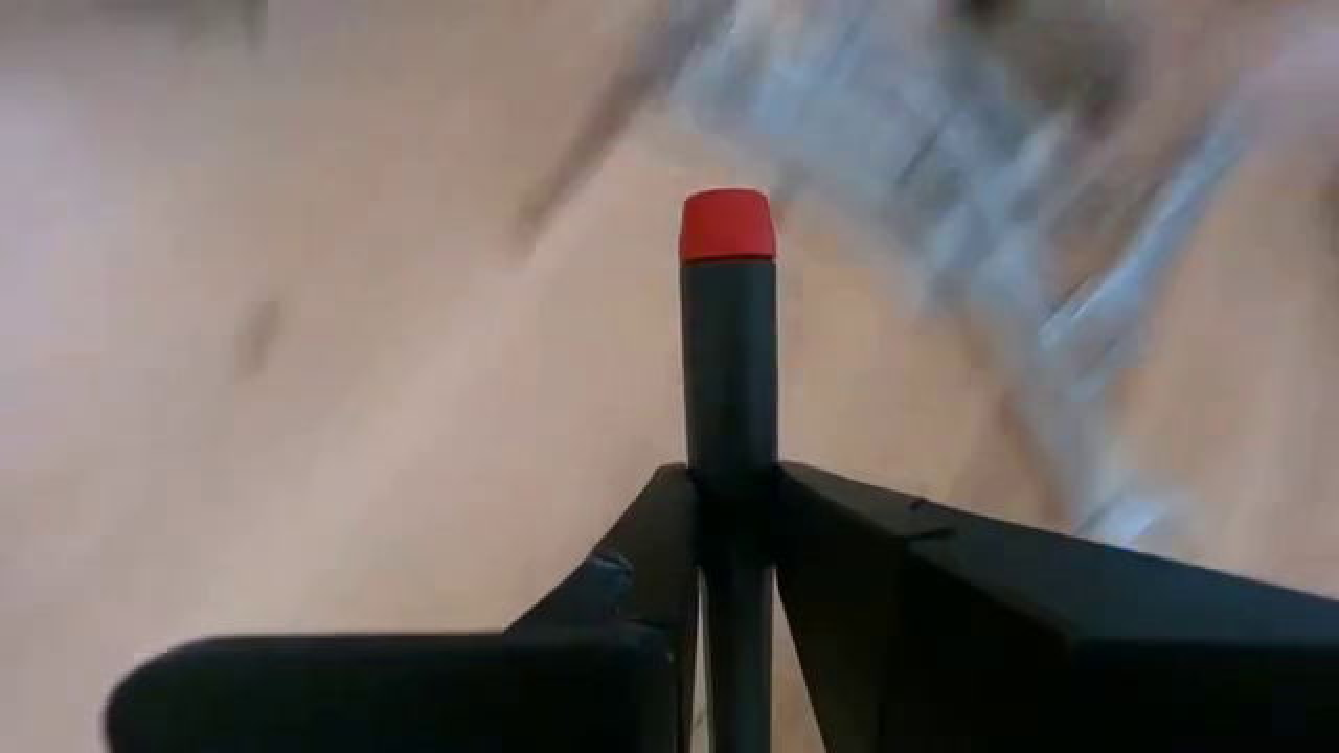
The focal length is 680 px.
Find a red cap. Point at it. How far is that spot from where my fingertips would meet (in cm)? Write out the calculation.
Where the fingertips would meet: pixel (737, 501), depth ≈ 11.0 cm
Red cap: pixel (727, 231), depth ≈ 9.6 cm
Ahead = object depth - fingertip depth = 9.6 - 11.0 = -1.4 cm
Right of the fingertips ≈ -0.3 cm
Down from the fingertips ≈ -4.1 cm
Total distance = √(ahead² + right² + down²) = √((-1.4)² + (-0.3)² + (-4.1)²) = 4.3 cm
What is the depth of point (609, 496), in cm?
17.1
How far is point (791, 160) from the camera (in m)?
0.214
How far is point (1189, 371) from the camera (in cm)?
21.4
